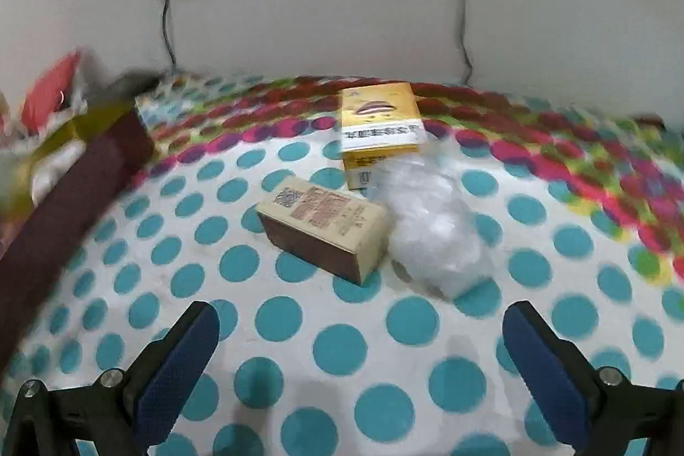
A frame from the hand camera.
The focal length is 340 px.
Vertically in the image, from the yellow carton at 379,132 to the beige carton at 324,226: up or down? Format: JSON
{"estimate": "down"}
Is the beige carton at 324,226 narrower than 60 millimetres or not? Format: JSON
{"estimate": true}
